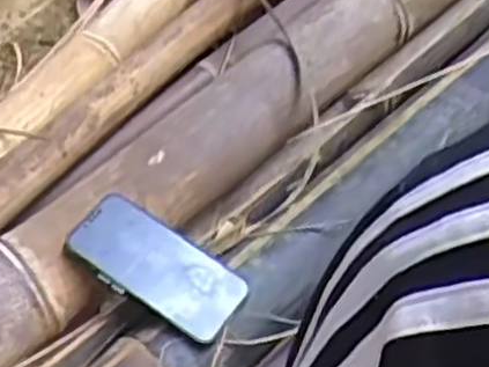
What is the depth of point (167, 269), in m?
0.705
